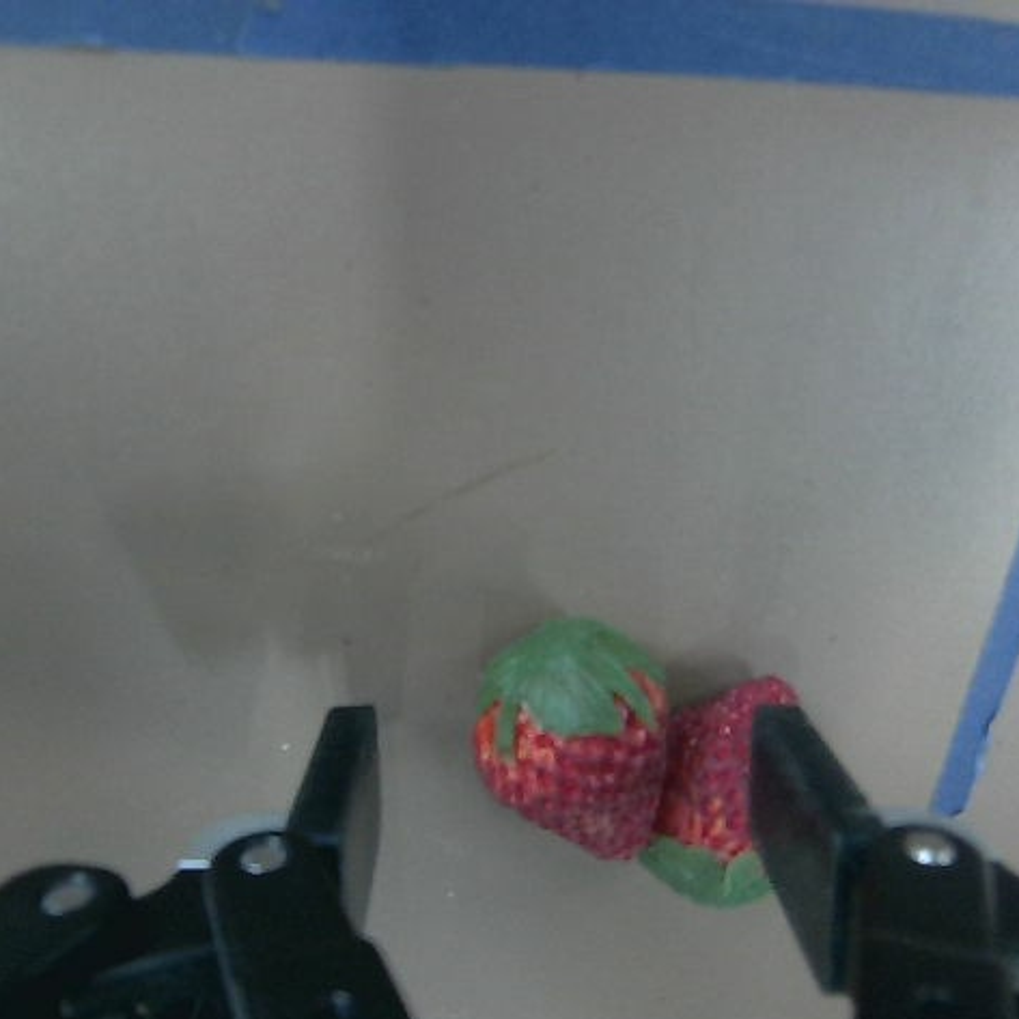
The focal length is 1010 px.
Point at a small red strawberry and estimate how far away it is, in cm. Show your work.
Position in the image: (569, 742)
Opposite edges: (551, 831), (596, 624)
Size in the image = √((596 - 551)² + (831 - 624)²) = 212 px
True size ≈ 3.2 cm
Distance = focal length × true size / size in the image = 1010 × 3.2 / 212 = 15.2 cm
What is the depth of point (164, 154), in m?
0.12
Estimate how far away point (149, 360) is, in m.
0.13
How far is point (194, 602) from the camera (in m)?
0.15
